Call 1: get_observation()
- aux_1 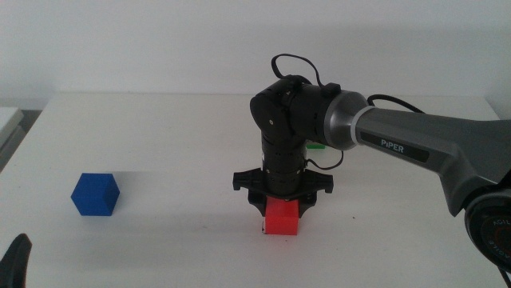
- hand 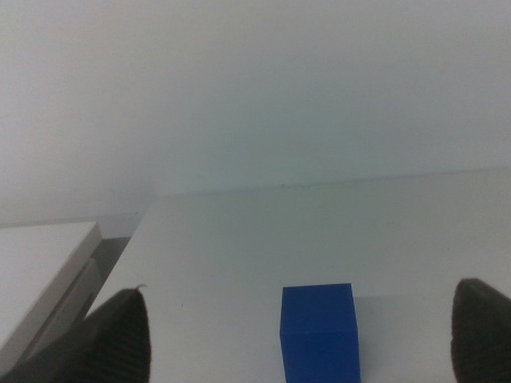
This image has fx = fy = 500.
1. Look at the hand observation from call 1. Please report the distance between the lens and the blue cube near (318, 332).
0.306 m
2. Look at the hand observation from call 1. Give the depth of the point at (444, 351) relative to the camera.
0.350 m
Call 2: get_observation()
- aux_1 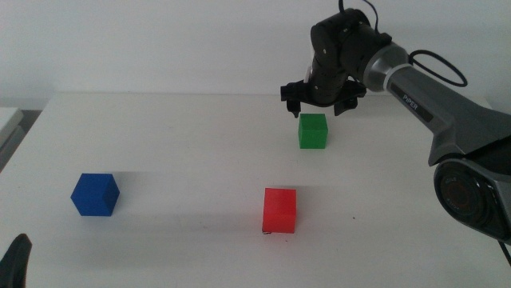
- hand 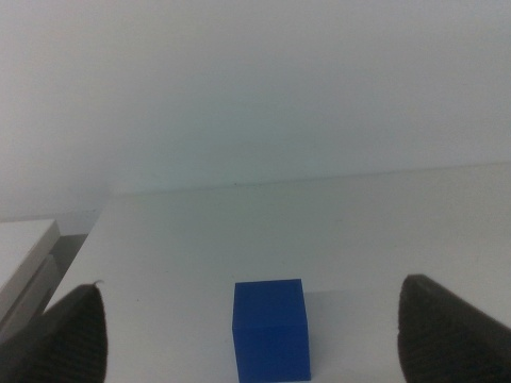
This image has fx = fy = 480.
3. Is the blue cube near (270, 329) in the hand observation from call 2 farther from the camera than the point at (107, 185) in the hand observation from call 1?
No
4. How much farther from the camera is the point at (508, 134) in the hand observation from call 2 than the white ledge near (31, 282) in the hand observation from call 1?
0.108 m
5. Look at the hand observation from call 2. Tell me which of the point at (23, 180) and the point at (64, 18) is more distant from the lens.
The point at (23, 180)
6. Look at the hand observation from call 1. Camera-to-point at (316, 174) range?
0.623 m
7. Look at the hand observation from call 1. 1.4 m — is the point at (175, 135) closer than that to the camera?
Yes
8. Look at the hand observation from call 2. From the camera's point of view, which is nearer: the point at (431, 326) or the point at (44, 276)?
The point at (431, 326)
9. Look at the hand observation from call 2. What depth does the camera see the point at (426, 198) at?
0.564 m
